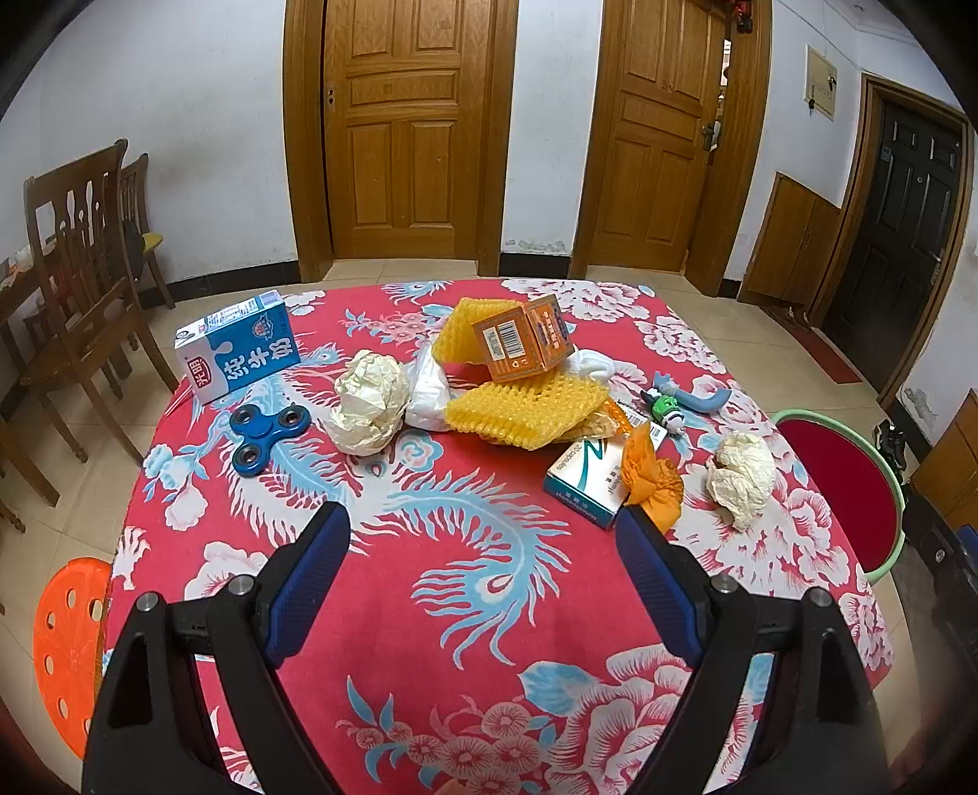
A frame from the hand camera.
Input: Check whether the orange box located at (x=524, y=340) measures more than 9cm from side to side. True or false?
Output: false
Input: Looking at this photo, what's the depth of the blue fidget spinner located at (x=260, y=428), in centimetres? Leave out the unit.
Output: 24.2
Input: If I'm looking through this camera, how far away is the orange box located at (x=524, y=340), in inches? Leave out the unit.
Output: 9.0
